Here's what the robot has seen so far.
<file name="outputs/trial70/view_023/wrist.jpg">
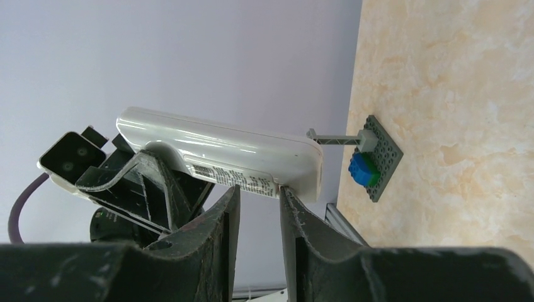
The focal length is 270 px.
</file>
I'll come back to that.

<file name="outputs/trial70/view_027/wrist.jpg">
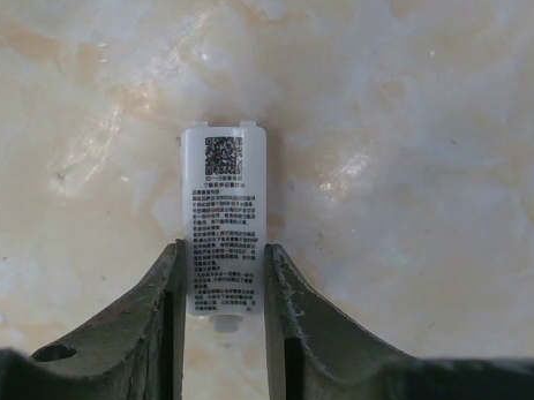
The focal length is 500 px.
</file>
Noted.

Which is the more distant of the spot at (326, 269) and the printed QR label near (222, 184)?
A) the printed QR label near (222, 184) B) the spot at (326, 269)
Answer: B) the spot at (326, 269)
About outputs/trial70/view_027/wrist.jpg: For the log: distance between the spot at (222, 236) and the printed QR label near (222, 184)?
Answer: 0.015 m
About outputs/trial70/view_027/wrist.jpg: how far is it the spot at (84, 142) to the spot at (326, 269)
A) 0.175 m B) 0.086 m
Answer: B) 0.086 m
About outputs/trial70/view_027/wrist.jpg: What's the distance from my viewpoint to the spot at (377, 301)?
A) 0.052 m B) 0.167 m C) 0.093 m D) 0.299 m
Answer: B) 0.167 m
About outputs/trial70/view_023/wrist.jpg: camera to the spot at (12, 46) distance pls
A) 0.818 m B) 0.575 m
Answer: B) 0.575 m
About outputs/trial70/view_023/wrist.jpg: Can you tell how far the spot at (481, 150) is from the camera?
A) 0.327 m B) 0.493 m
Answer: A) 0.327 m
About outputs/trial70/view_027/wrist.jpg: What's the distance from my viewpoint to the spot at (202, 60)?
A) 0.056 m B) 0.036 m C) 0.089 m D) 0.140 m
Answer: D) 0.140 m
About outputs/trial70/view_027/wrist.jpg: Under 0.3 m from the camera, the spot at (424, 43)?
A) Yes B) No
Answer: A) Yes
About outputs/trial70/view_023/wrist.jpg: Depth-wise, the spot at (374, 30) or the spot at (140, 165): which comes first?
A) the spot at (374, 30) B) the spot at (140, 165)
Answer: B) the spot at (140, 165)
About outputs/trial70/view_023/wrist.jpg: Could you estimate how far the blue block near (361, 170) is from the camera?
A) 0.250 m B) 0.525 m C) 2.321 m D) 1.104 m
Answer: B) 0.525 m
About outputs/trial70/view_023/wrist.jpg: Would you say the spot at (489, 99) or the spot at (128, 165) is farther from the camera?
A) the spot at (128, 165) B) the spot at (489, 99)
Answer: B) the spot at (489, 99)
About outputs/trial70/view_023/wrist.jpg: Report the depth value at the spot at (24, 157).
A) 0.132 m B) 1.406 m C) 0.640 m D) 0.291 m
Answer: C) 0.640 m
